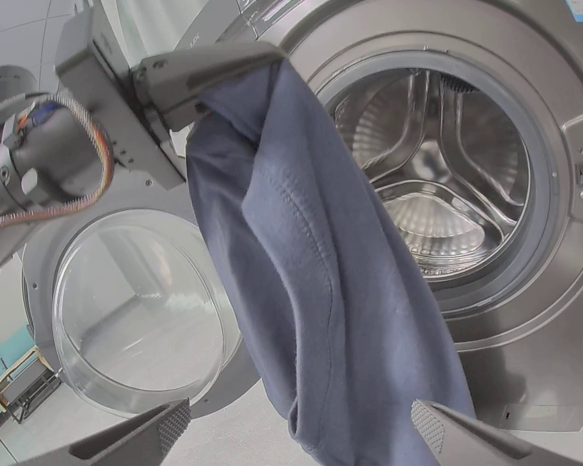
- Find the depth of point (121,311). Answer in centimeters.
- 30.5 cm
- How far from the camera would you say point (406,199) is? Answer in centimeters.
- 53.8 cm
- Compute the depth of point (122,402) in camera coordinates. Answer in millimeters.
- 284 mm
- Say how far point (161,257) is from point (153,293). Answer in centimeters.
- 5.8 cm
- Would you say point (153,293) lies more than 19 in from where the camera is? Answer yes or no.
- No
